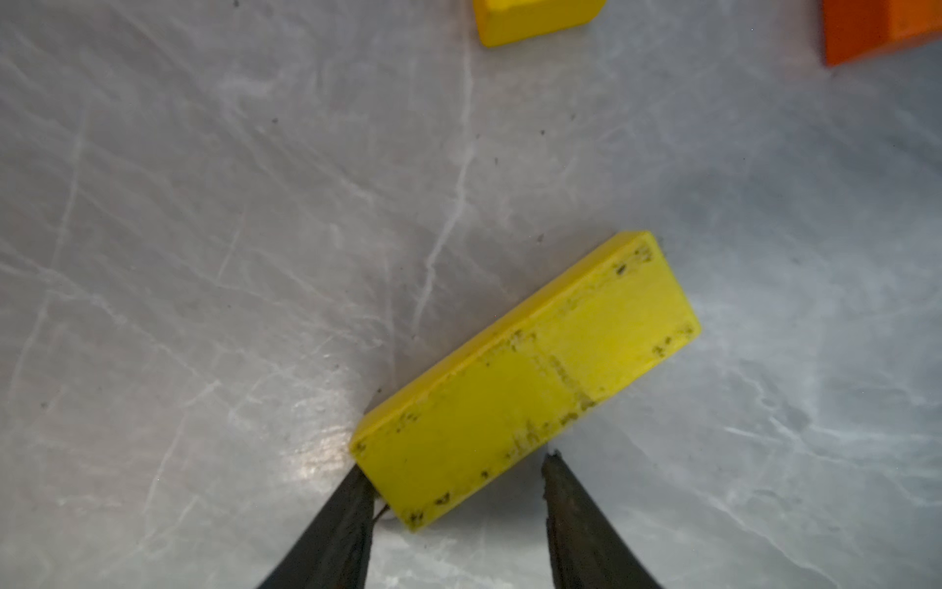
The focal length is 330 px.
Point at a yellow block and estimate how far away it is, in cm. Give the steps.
Location: (603, 324)
Endpoints: (374, 485), (672, 274)
Size in the image = √((672 − 374)² + (485 − 274)²) = 365 px
True size ≈ 9.0 cm
Distance = focal length × true size / size in the image = 330 × 9.0 / 365 = 8.1 cm
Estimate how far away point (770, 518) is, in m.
0.107
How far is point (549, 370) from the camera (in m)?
0.084
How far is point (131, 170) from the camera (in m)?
0.085
